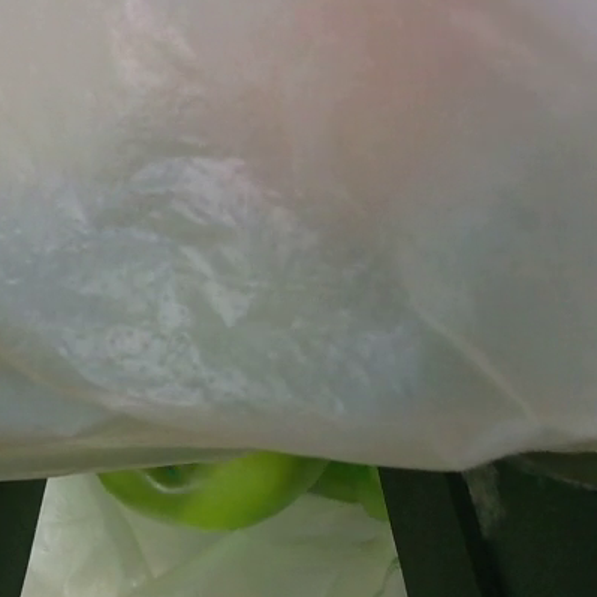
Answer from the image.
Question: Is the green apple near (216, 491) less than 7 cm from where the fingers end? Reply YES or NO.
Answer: YES

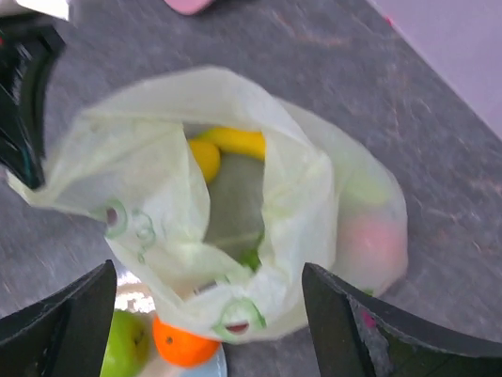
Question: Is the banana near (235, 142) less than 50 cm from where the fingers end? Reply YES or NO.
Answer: YES

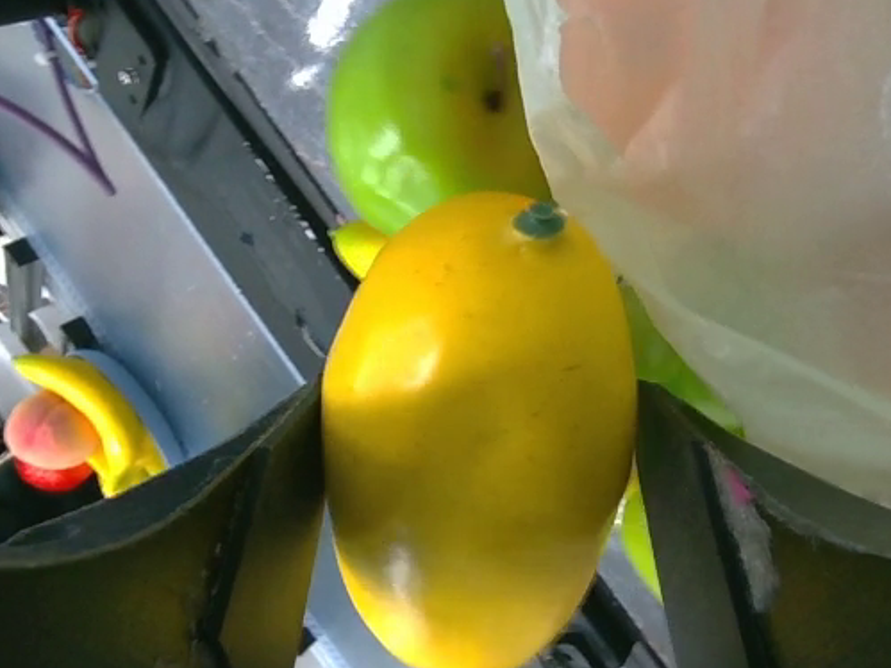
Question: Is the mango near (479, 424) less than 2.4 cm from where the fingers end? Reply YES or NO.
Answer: NO

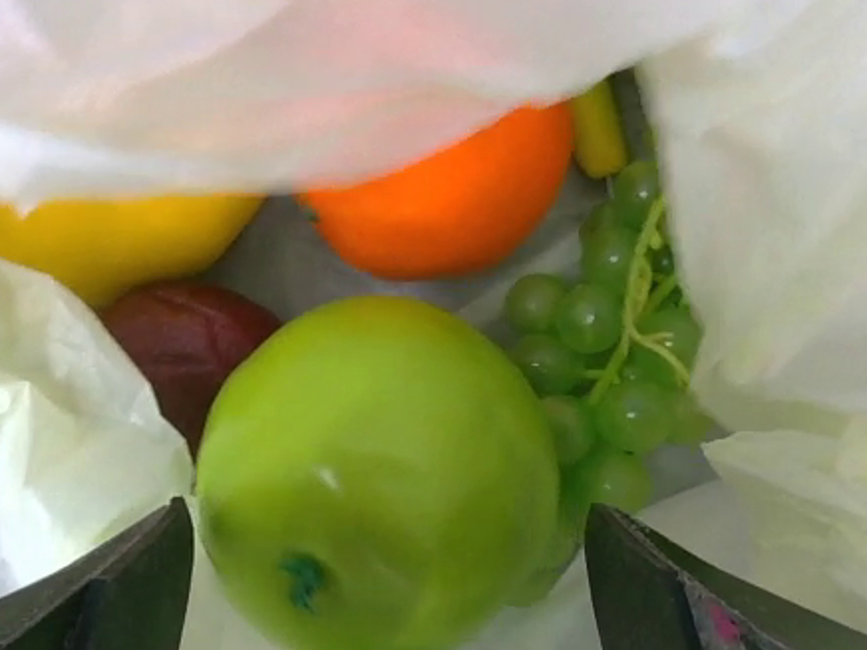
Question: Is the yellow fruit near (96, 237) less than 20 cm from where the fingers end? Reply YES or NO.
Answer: YES

